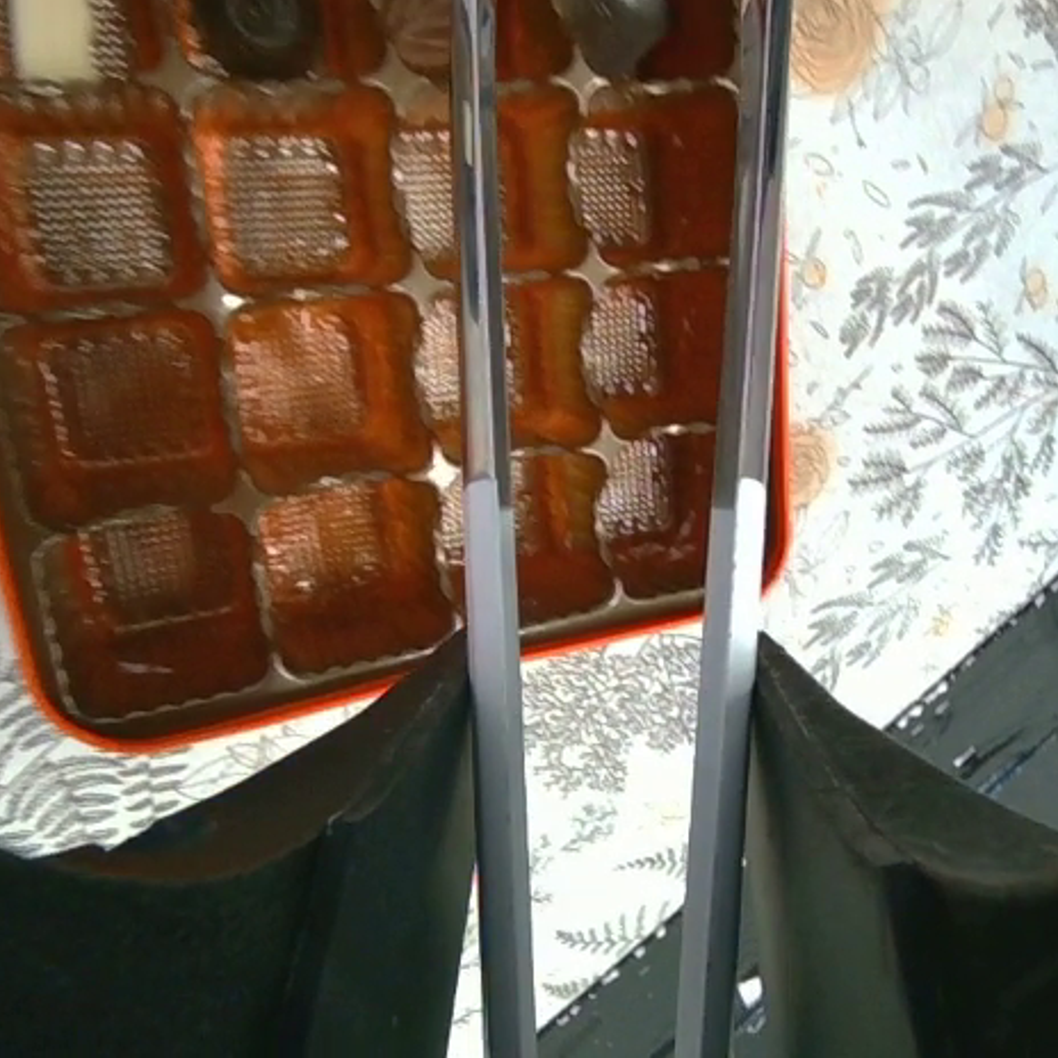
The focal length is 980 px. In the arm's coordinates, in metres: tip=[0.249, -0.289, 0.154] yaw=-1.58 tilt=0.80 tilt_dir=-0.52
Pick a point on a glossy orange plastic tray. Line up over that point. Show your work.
Glossy orange plastic tray: at (185, 220)
Going straight down, the gripper lands at: (434, 526)
Gap right in the image ≈ -0.050 m
Gap up in the image ≈ 0.070 m
Image right, in the arm's axes = (cos(yaw), sin(yaw)) = (cos(-1.58), sin(-1.58)) = (-0.009, -1.000)
Image up, in the arm's axes = (-sin(yaw), cos(yaw)) = (1.000, -0.009)
Move = gap right · image right + gap up · image up = -0.050 · (-0.009, -1.000) + 0.070 · (1.000, -0.009) = (0.070, 0.049) m
Target = tip + move = (0.249, -0.289) + (0.070, 0.049) = (0.319, -0.240) m
Length of the move = √(0.070² + 0.049²) = 0.085 m
Lined up before moving (within 0.02 m)? 0.085 ≥ 0.02, so no
